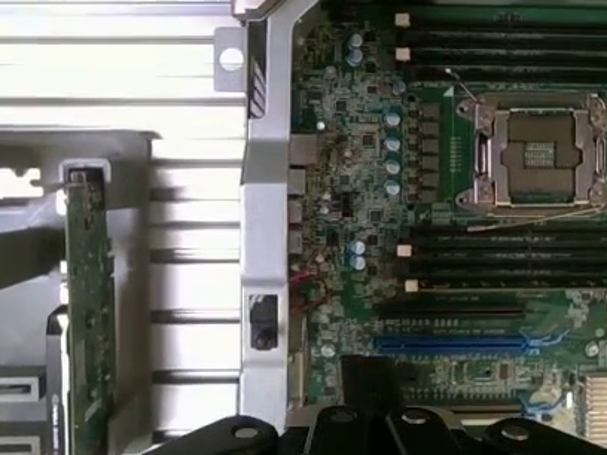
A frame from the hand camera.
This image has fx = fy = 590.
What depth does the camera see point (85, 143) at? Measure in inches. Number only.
14.7
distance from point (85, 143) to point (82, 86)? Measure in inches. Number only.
1.5
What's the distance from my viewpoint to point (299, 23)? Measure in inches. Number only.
9.0
